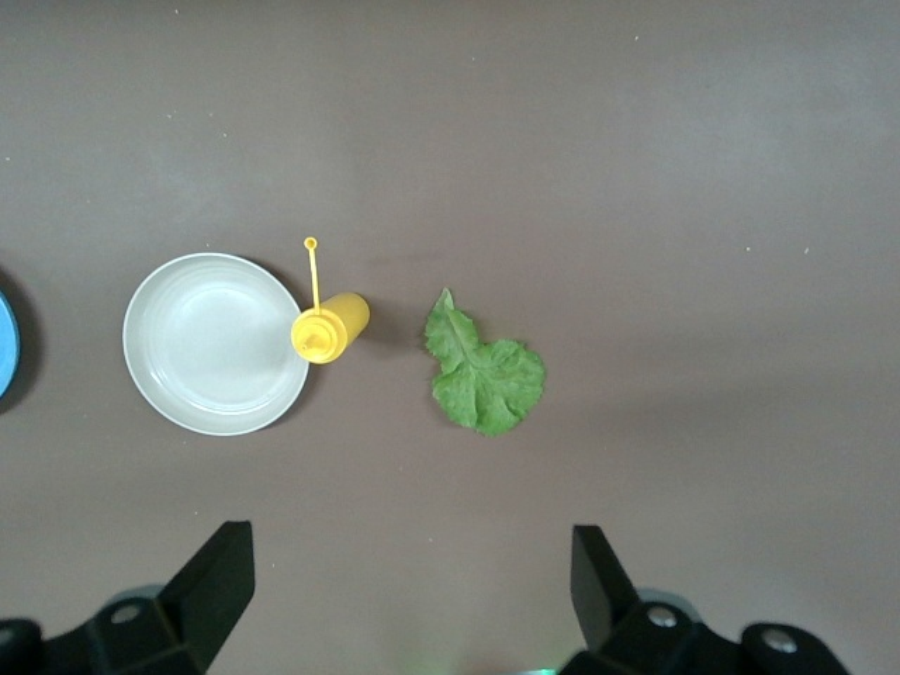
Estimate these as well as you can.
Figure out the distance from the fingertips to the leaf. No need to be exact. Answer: about 44 cm
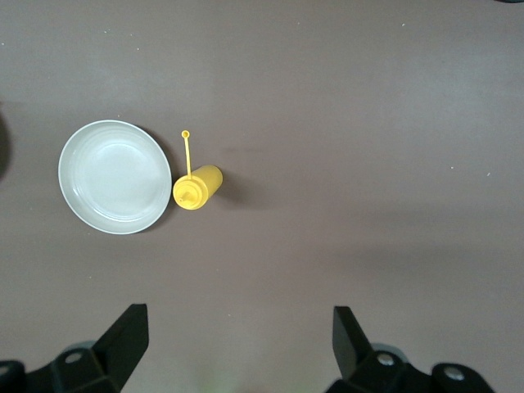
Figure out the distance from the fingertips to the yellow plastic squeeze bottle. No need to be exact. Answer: about 27 cm
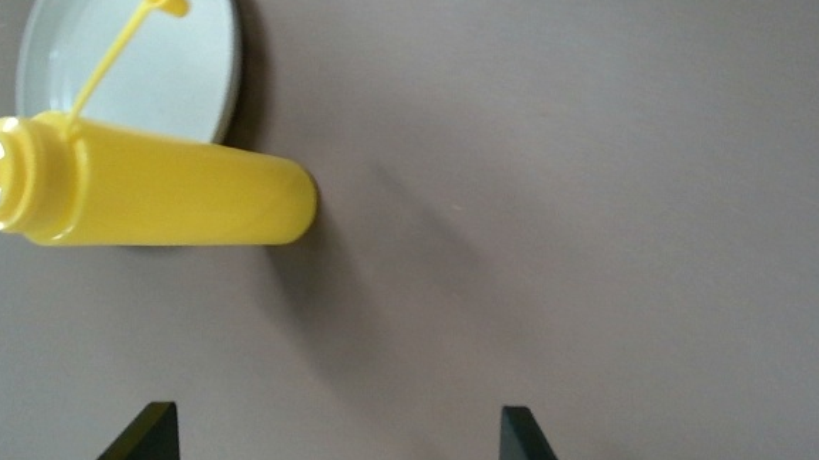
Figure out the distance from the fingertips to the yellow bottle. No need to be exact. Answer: about 12 cm
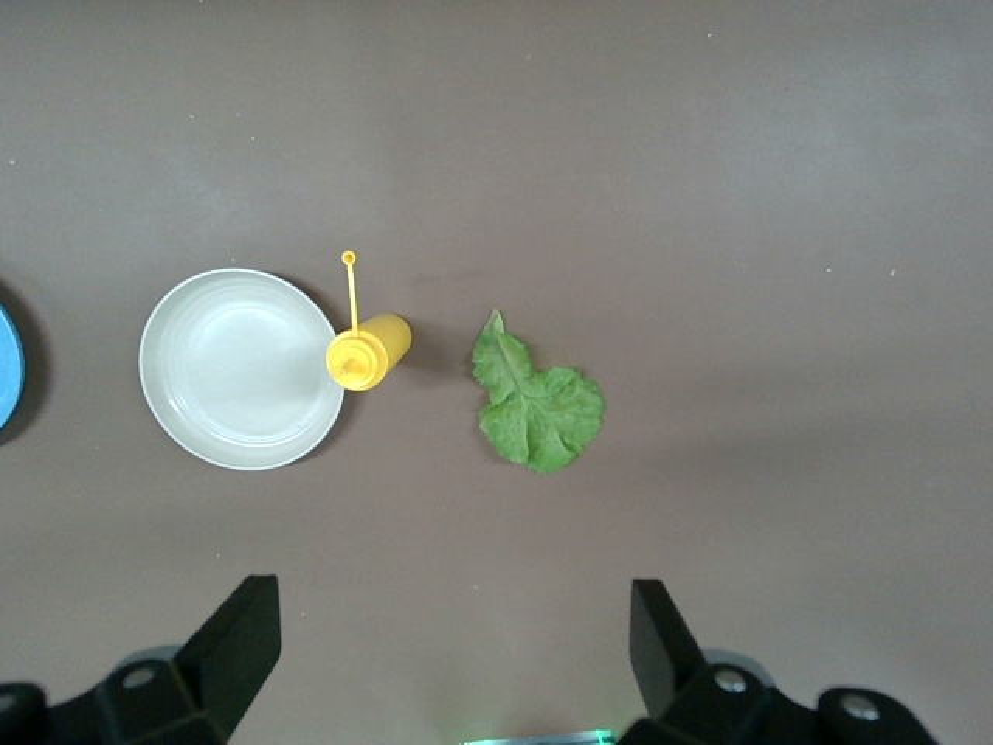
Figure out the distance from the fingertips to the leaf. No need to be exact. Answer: about 44 cm
